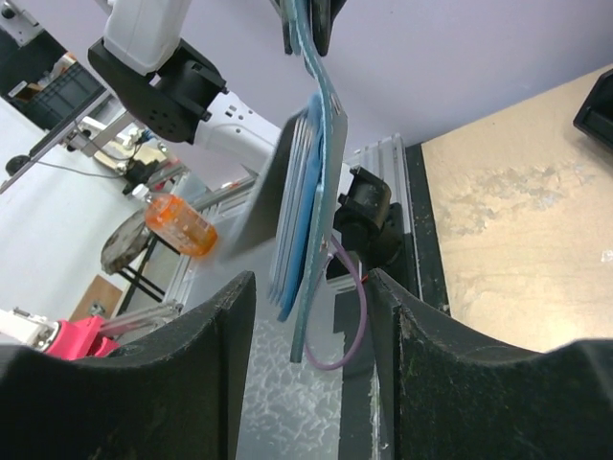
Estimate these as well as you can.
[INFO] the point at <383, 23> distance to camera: 591 millimeters
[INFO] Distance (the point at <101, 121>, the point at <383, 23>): 904 millimeters
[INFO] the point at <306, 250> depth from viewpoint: 144 millimeters
